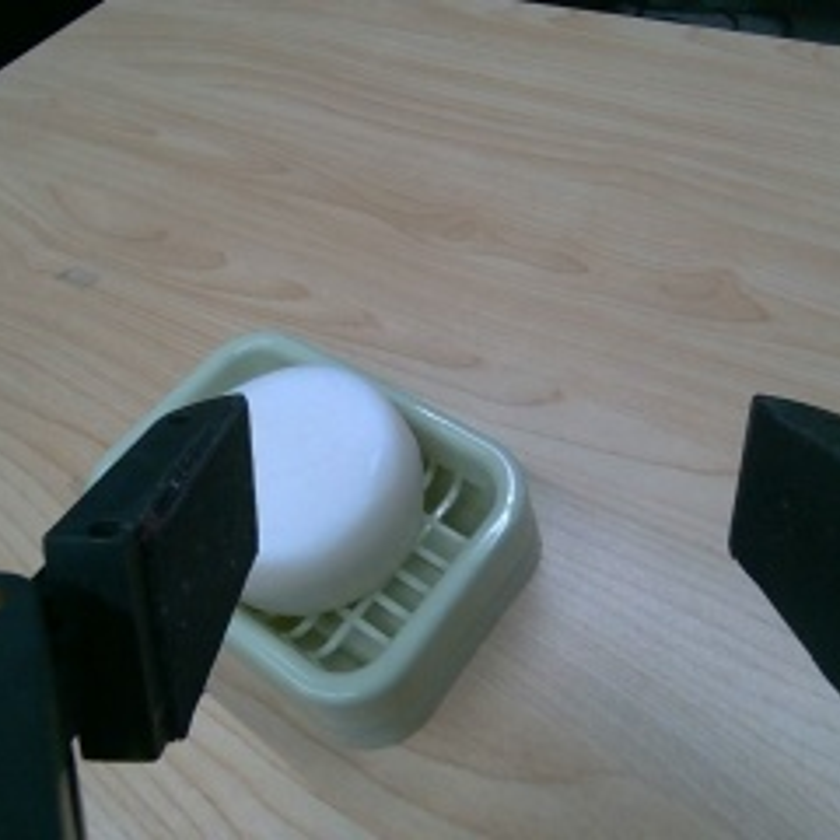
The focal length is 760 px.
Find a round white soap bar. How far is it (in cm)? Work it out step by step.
Position in the image: (337, 467)
Endpoints: (329, 368), (333, 606)
Span in the image = sqrt((333 - 329)^2 + (606 - 368)^2) = 238 px
True span ≈ 6.4 cm
Depth = focal length * true span / span in the image = 760 * 6.4 / 238 = 20.4 cm
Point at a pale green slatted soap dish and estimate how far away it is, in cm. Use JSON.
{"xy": [358, 663], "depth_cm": 19.2}
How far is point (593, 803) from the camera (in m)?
0.183
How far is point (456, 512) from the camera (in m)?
0.214
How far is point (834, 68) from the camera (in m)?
0.339
